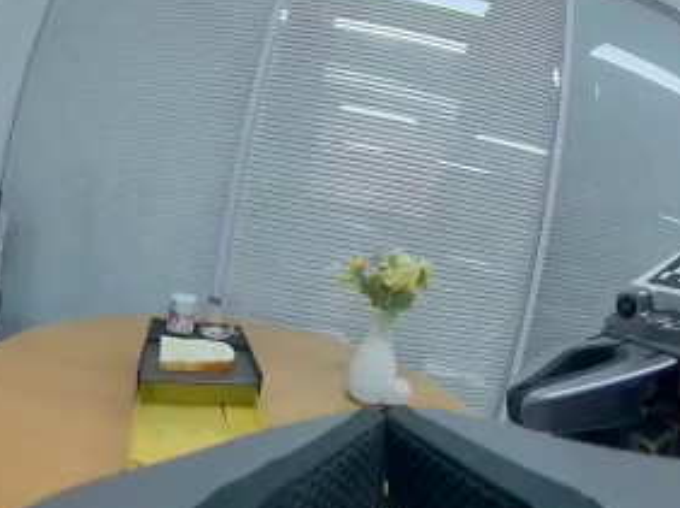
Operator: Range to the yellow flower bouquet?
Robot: 753 millimetres
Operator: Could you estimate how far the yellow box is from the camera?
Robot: 458 millimetres
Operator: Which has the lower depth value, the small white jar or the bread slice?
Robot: The bread slice
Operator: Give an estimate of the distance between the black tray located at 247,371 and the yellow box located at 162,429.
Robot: 182 millimetres
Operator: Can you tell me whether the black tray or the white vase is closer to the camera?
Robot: The black tray
